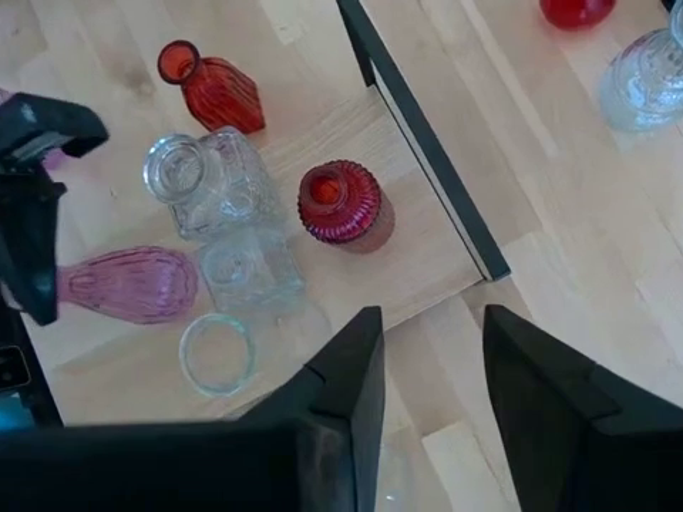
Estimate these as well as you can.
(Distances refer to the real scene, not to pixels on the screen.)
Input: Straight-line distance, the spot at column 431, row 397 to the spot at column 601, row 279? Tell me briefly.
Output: About 7.4 inches, straight-line.
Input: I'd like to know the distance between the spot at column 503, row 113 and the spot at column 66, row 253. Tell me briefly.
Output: roughly 18.8 inches
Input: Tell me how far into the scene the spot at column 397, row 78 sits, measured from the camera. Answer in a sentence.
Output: It's 10.5 inches away.
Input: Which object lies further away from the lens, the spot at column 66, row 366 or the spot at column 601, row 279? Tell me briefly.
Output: Probably the spot at column 66, row 366.
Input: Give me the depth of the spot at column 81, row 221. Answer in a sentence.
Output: The depth is 20.5 inches.
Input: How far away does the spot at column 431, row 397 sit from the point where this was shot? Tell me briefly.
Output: 16.6 inches, roughly.
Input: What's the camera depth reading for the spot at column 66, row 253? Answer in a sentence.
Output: The camera is 20.6 inches from the spot at column 66, row 253.
